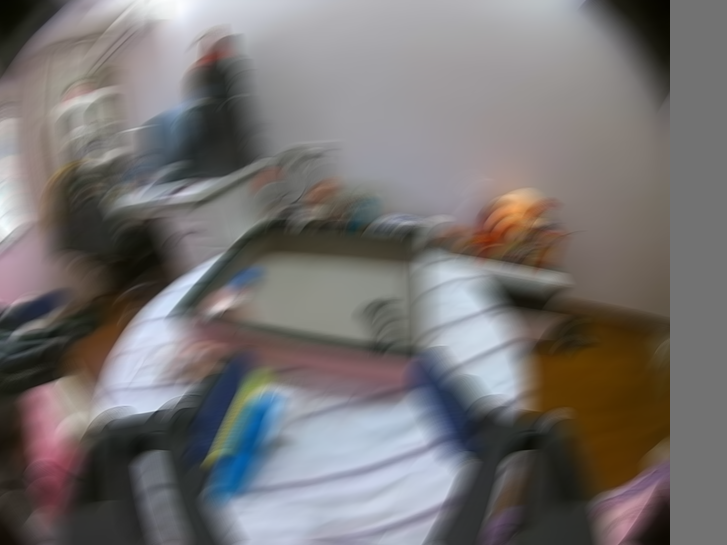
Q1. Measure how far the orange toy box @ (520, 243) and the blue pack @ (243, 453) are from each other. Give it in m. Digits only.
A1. 1.143

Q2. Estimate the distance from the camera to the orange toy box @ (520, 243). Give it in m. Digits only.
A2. 0.855

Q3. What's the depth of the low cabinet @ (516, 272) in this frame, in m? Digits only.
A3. 0.875

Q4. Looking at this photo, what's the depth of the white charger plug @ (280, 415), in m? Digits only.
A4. 0.210

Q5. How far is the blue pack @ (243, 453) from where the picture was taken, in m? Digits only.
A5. 0.173

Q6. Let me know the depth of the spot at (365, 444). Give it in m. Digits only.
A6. 0.198

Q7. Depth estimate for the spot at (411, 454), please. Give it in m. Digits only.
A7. 0.183

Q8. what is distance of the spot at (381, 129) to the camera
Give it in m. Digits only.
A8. 0.992

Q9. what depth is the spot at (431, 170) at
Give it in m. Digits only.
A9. 1.024

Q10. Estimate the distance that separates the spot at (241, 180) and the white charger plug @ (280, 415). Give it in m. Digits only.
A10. 1.171

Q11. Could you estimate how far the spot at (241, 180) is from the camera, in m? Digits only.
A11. 1.119

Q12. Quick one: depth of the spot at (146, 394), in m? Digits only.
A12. 0.237

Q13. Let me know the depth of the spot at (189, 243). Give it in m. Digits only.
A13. 1.018

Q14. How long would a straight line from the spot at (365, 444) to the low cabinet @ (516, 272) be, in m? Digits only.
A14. 1.023

